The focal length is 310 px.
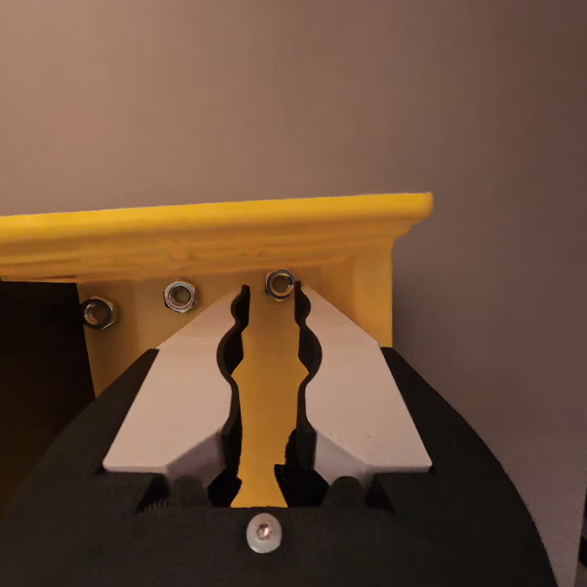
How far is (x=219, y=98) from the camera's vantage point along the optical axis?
0.163 meters

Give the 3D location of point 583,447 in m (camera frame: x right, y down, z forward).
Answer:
(0.191, 0.104, 0.215)

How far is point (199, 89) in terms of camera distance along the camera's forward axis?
0.162m

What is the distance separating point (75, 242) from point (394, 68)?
0.586 feet

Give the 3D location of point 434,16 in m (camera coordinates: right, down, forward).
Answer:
(0.070, -0.140, 0.176)

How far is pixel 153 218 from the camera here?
69mm

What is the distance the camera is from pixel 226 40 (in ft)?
0.531

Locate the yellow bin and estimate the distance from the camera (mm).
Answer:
[163, 221], 69 mm

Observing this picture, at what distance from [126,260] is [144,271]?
0.035 meters

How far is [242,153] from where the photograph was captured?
16.8cm

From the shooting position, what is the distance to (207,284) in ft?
0.547

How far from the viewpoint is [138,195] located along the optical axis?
0.161 m

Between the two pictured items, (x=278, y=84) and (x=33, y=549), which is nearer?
(x=33, y=549)

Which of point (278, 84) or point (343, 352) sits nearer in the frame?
point (343, 352)

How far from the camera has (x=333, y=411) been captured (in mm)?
74

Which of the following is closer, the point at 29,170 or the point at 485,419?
the point at 29,170

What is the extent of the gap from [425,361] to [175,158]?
0.182 meters

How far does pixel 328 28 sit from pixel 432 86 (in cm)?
6.1
